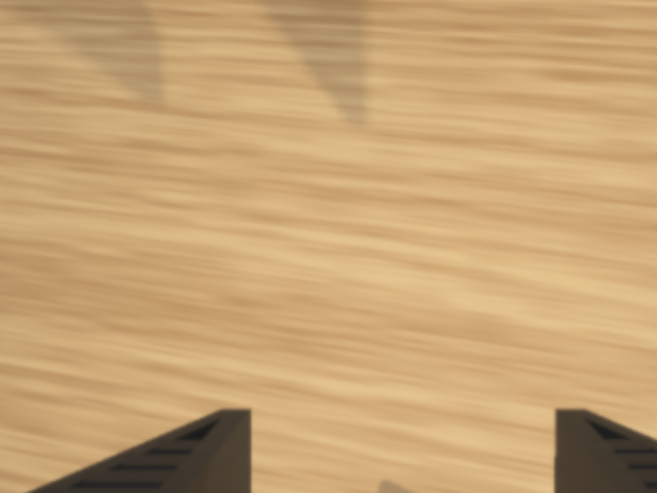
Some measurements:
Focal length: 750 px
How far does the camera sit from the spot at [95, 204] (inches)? Depth: 10.8 inches.
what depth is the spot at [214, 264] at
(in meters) The spot at [214, 264] sits about 0.253 meters away.
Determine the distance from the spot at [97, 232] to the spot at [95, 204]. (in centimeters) Best guess: 1.1 centimeters.
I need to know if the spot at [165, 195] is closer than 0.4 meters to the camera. Yes.
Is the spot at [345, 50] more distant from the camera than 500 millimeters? No.
